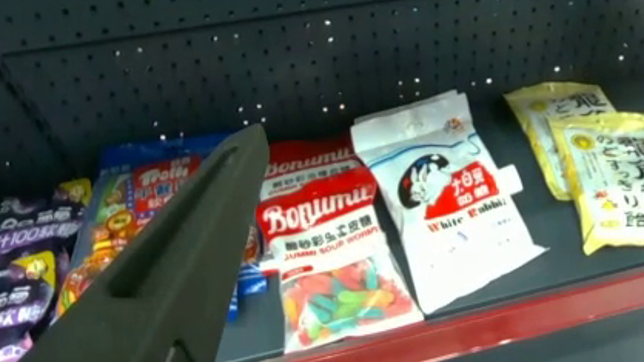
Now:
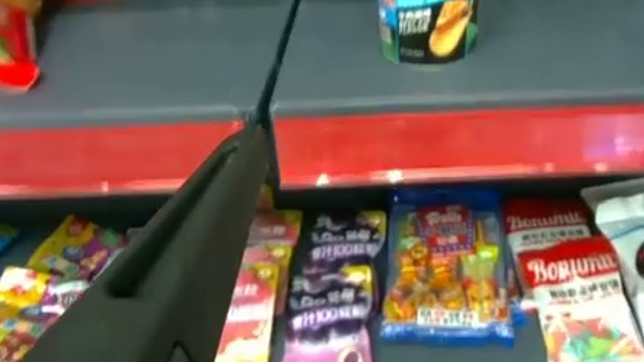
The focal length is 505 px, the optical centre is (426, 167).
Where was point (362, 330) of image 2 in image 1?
[26, 338]
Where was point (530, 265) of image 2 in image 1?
[266, 214]
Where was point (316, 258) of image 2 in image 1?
out of view
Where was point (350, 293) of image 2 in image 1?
[24, 291]
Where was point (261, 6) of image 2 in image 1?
out of view
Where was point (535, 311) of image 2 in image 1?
[275, 272]
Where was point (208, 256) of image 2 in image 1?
on the gripper
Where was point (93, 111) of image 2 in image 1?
out of view
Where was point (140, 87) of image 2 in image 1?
out of view
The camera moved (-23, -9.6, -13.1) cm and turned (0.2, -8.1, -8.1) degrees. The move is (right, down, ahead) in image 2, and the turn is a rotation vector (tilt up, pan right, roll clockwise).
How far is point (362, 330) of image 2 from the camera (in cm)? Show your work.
In image 1: (26, 338)
Lens distortion: small
With the camera's turn undone = (26, 338) rotated by (-0.2, 8.1, 8.1) degrees = (113, 276)
Disparity in x = 113 − 362 = -249 px
Pixels from centre = 113 − 426 = -313 px
Depth = (focal length × move right − pixels from centre × move ahead) ÷ disparity = (505 × (-23) − (-313) × (-13.1)) ÷ (-249) = (-11615 − 4100.3) ÷ (-249) = -15715.3 ÷ (-249) = 63.1 cm
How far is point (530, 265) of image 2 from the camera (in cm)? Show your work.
In image 1: (266, 214)
Lens distortion: small
With the camera's turn undone = (266, 214) rotated by (-0.2, 8.1, 8.1) degrees = (337, 197)
Disparity in x = 337 − 530 = -193 px
Pixels from centre = 337 − 426 = -89 px
Depth = (focal length × move right − pixels from centre × move ahead) ÷ disparity = (505 × (-23) − (-89) × (-13.1)) ÷ (-193) = (-11615 − 1165.9) ÷ (-193) = -12780.9 ÷ (-193) = 66.2 cm
